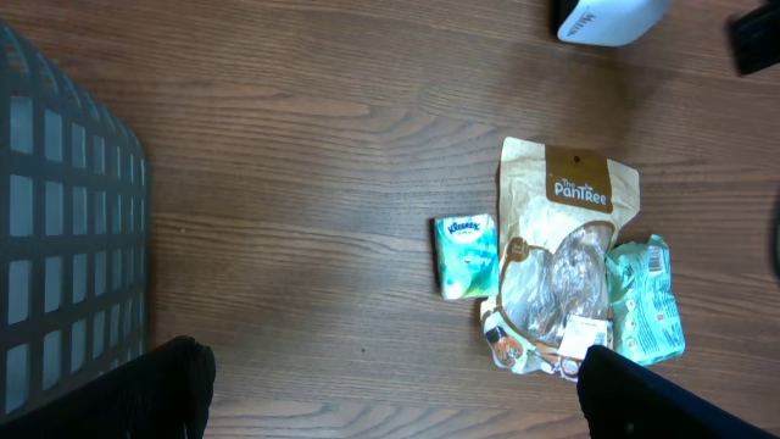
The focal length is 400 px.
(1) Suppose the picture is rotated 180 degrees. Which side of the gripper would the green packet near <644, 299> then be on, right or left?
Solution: left
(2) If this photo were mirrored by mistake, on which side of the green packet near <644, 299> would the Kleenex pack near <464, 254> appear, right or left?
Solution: right
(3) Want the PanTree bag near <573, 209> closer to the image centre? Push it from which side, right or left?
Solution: right
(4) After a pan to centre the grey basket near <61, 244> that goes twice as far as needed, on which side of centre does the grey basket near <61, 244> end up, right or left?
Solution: right
